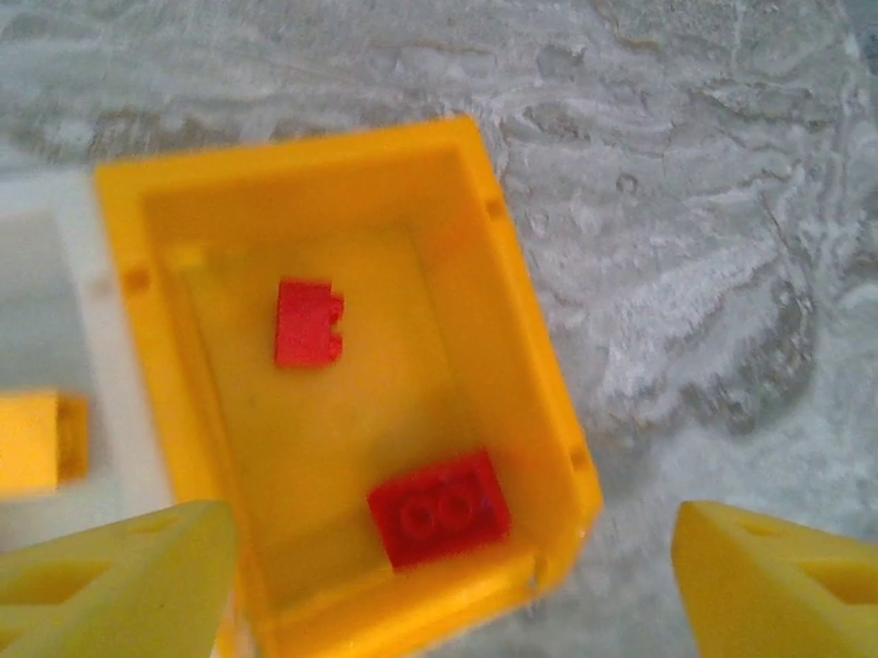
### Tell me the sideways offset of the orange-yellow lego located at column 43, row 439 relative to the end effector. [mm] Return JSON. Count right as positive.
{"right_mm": -132}

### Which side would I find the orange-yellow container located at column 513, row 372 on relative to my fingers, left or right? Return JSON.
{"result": "right"}

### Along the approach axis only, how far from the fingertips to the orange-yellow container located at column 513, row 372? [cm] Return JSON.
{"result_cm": 9.7}

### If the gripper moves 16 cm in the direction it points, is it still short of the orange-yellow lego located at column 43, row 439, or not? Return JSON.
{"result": false}

